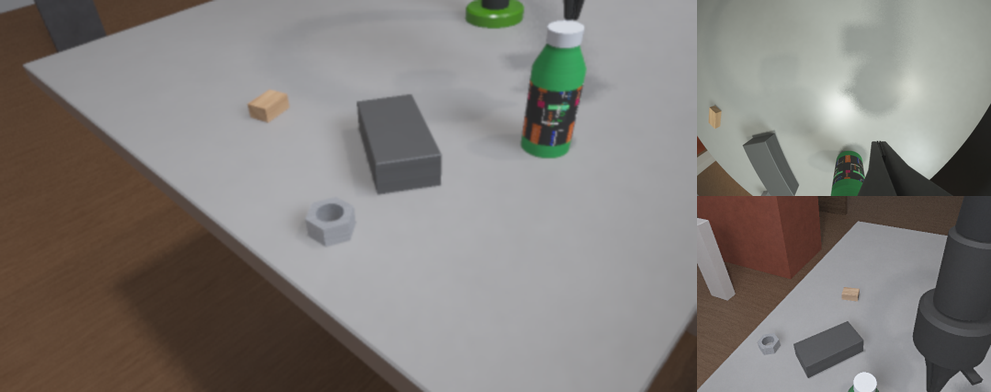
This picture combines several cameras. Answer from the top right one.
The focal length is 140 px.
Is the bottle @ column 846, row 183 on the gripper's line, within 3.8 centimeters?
no
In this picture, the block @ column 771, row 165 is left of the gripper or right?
Pretty sure it's left.
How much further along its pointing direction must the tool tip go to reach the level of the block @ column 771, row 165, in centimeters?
5.4 centimeters ahead.
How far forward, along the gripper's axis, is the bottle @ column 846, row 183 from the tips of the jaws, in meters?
0.013 meters or so.
